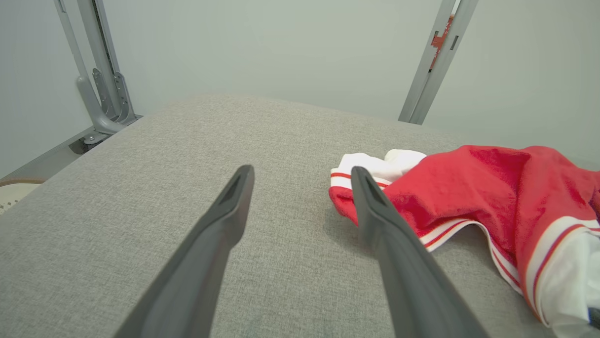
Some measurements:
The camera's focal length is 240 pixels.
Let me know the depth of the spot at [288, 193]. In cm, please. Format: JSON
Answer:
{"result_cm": 24.9}
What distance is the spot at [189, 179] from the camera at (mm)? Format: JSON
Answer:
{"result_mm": 252}
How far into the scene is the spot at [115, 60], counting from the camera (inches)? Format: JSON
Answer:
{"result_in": 30.6}
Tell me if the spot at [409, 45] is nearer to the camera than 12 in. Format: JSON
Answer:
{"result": false}
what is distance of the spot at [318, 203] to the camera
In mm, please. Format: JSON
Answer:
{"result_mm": 242}
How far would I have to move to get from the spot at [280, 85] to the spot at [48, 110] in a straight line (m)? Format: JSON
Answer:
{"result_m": 0.666}
